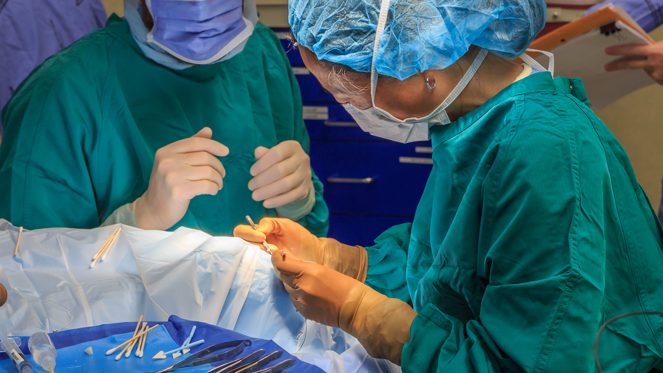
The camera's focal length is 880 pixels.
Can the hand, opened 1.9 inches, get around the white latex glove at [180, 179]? No.
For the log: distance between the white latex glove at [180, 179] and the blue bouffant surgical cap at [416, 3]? 18.3 inches.
